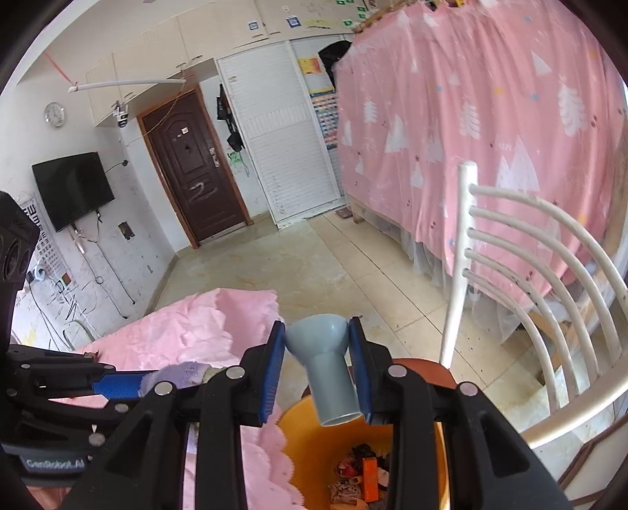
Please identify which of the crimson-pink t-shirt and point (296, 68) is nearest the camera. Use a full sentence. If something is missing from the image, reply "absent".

absent

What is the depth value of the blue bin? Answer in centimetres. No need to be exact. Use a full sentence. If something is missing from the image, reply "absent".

absent

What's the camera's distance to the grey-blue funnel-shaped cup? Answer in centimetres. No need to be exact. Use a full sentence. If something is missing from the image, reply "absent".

The grey-blue funnel-shaped cup sits 10 cm from the camera.

